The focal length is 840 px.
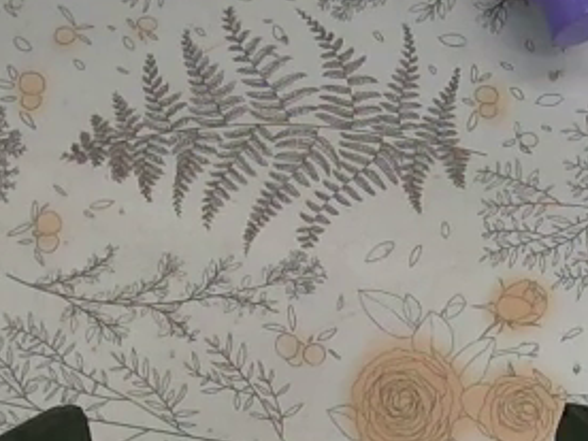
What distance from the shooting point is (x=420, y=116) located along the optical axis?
13.09 inches

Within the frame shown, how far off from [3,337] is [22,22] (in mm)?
131

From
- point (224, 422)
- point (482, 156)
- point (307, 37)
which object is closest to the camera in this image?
point (224, 422)

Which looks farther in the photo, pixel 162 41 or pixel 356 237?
pixel 162 41

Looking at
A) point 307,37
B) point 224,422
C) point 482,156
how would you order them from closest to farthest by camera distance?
point 224,422 → point 482,156 → point 307,37

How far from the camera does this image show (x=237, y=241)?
323 millimetres

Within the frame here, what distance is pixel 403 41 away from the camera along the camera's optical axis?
34.2 cm

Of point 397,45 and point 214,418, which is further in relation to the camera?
point 397,45

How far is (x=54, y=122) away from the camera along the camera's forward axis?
1.127 ft

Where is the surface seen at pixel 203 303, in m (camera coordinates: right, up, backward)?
(-0.034, -0.032, -0.316)

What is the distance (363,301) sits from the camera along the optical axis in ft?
1.023

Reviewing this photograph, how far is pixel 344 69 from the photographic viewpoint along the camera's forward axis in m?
0.341

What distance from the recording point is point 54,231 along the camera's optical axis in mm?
330

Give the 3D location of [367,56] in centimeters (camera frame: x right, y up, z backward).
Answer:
(3.0, 6.4, -34.2)

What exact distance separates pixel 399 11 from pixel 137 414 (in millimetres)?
189

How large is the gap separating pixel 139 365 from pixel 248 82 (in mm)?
120

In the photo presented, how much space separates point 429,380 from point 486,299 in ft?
0.123

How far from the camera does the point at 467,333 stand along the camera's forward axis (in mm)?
305

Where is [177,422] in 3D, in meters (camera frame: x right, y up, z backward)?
(-0.043, -0.074, -0.304)

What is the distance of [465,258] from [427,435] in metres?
0.068

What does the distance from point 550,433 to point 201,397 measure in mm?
128

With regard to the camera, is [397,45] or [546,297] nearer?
[546,297]

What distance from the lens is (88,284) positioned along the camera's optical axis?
0.322 metres
